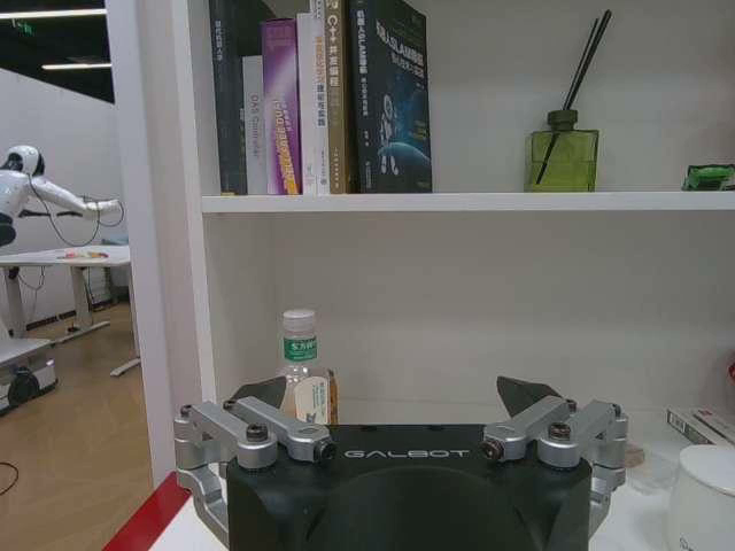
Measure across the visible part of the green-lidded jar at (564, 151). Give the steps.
Physical size: about 9.0 cm
Edge pixels: (531, 149), (596, 154)
Apparent size = sqrt((596 - 531)^2 + (154 - 149)^2) = 65 px
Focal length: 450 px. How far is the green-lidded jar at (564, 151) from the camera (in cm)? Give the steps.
Distance = focal length * physical size / apparent size = 450 * 9.0 / 65 = 62.3 cm
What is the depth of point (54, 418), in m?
2.357
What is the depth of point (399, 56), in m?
0.589
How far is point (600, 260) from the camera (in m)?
0.696
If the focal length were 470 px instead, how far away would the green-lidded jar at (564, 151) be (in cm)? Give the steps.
Distance = focal length * physical size / apparent size = 470 * 9.0 / 65 = 65.1 cm
